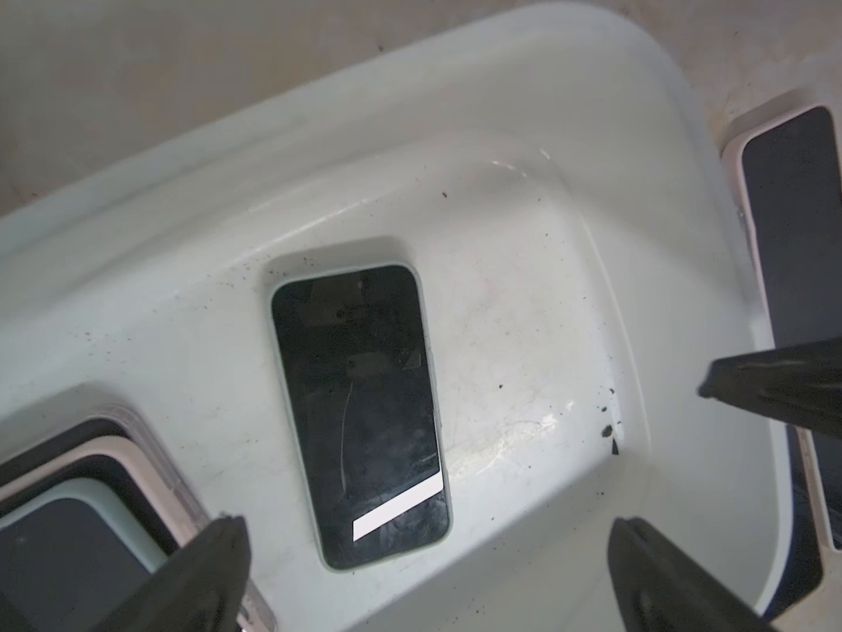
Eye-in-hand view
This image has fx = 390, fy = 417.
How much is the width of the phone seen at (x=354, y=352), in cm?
I'd say 7.2 centimetres.
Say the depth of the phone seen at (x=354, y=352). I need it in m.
Somewhere near 0.199 metres.
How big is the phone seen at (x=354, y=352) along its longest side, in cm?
14.8 centimetres, roughly.
